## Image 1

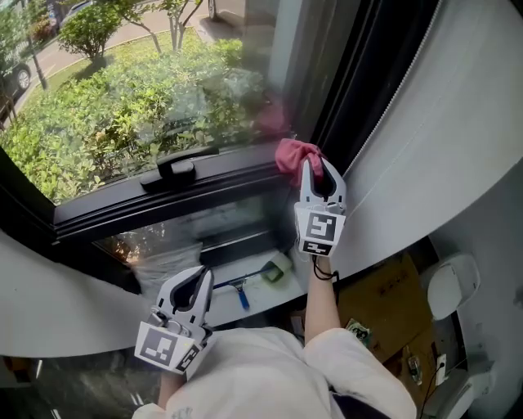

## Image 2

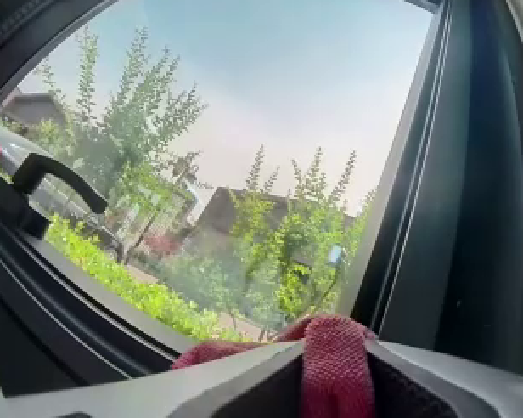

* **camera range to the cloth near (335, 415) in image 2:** 2.2 inches
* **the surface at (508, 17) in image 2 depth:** 6.7 inches
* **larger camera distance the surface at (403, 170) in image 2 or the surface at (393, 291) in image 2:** the surface at (403, 170) in image 2
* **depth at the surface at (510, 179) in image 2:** 3.9 inches
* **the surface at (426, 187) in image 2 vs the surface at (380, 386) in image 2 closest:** the surface at (380, 386) in image 2
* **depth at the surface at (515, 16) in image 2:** 6.6 inches
